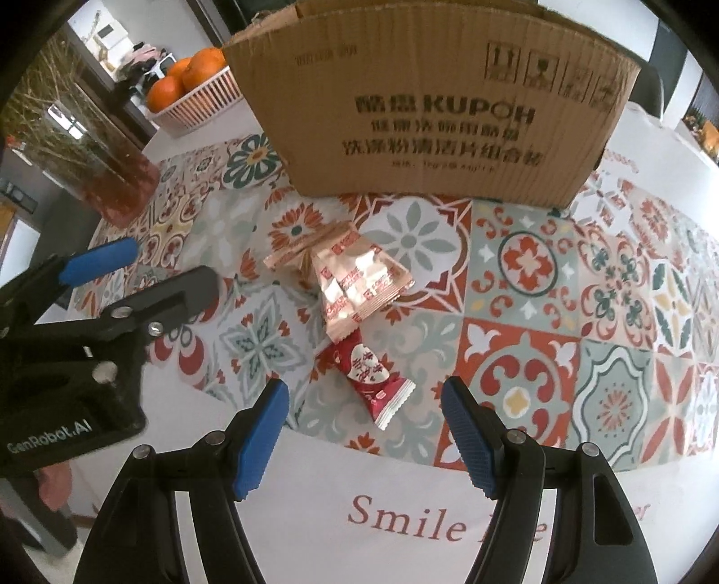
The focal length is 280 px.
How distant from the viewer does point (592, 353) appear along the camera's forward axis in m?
0.15

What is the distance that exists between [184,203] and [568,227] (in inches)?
16.13

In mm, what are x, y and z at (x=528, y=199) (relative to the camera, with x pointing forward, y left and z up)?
(179, -130, 87)

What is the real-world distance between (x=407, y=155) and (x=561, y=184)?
0.385 feet

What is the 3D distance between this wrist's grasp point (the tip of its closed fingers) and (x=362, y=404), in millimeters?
51

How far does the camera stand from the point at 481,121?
0.12m

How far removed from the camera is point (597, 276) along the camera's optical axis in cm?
16.3

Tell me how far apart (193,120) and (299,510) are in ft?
1.78

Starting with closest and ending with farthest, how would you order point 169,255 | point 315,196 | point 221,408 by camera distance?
point 221,408 → point 315,196 → point 169,255

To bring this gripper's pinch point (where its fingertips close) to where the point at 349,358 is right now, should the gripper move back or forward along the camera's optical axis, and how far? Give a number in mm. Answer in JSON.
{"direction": "forward", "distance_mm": 35}

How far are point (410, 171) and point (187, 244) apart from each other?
0.23 m

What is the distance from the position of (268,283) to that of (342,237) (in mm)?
76

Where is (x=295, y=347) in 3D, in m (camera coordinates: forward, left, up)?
(0.192, 0.048, -0.027)

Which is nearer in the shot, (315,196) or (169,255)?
(315,196)

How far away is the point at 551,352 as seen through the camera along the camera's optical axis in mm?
157

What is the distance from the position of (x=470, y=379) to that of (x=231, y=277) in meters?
0.21

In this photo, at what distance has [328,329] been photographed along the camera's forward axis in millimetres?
172

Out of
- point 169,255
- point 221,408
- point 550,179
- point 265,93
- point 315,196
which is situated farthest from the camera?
point 169,255

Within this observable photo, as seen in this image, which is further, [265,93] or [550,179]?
[550,179]

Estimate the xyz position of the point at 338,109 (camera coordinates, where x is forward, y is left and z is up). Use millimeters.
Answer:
(131, 15, 117)

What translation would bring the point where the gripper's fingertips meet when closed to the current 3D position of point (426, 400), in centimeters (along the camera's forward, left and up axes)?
(3.7, -3.9, -2.1)

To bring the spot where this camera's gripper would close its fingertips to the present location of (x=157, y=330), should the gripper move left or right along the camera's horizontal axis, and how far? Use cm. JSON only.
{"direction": "left", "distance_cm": 6.8}

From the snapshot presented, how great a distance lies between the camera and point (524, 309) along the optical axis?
16.9 cm

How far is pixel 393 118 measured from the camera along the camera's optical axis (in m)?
0.14

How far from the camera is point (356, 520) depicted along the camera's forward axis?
150 millimetres

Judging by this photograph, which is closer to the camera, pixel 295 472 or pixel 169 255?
pixel 295 472

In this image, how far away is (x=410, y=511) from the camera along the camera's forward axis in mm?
146
